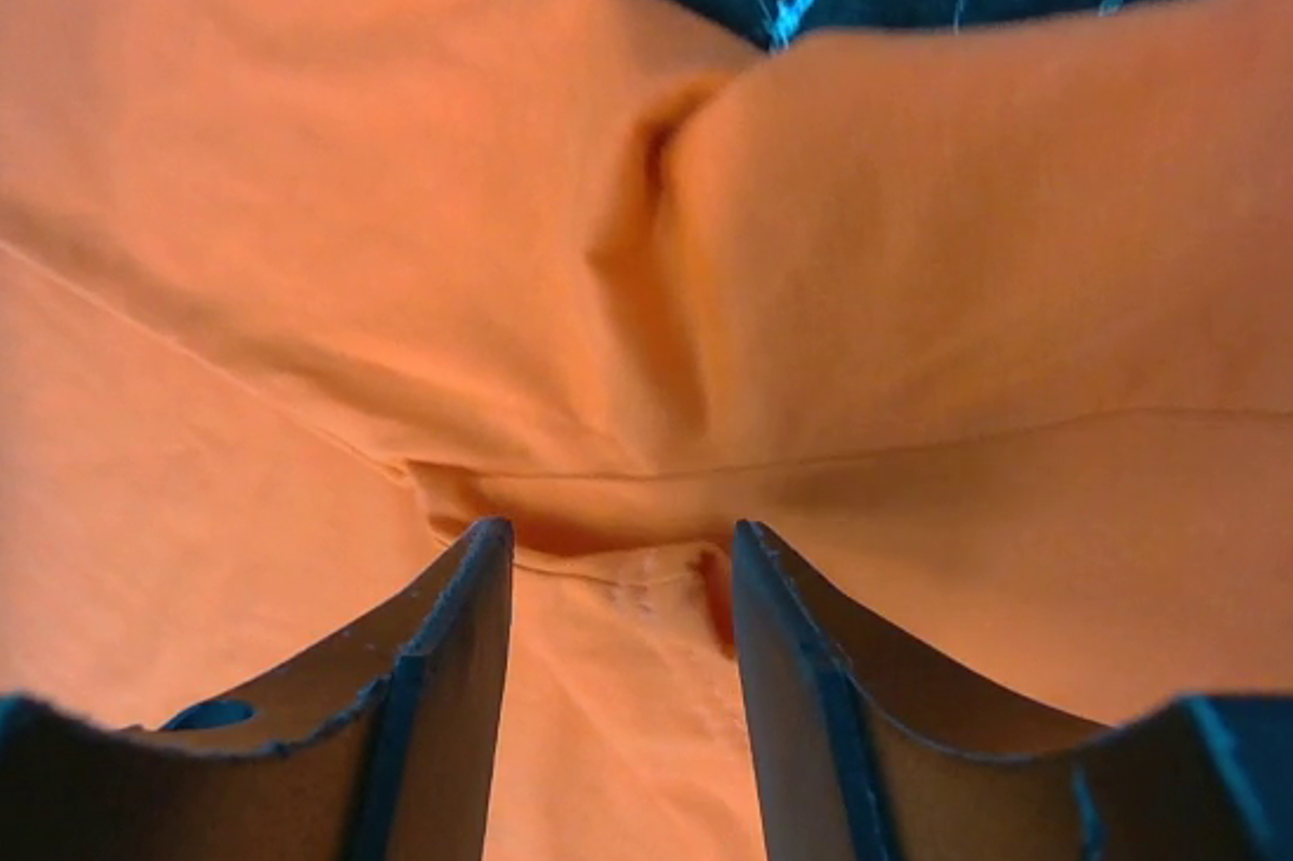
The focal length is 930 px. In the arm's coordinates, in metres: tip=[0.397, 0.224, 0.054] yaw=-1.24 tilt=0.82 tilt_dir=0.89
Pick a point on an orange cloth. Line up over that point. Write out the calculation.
Orange cloth: pixel (314, 232)
Going straight down, the gripper lands at: (695, 494)
Offset right in the picture ≈ -0.099 m
Offset up in the picture ≈ 0.049 m
Picture right, in the arm's axes = (cos(yaw), sin(yaw)) = (cos(-1.24), sin(-1.24)) = (0.325, -0.946)
Picture up, in the arm's axes = (-sin(yaw), cos(yaw)) = (0.946, 0.325)
Move = offset right * picture right + offset up * picture up = -0.099 * (0.325, -0.946) + 0.049 * (0.946, 0.325) = (0.014, 0.110) m
Target = tip + move = (0.397, 0.224) + (0.014, 0.110) = (0.411, 0.334) m
Distance to move = sqrt(0.014^2 + 0.110^2) = 0.111 m
Lined up already (within 0.02 m)? 0.111 >= 0.02, so no
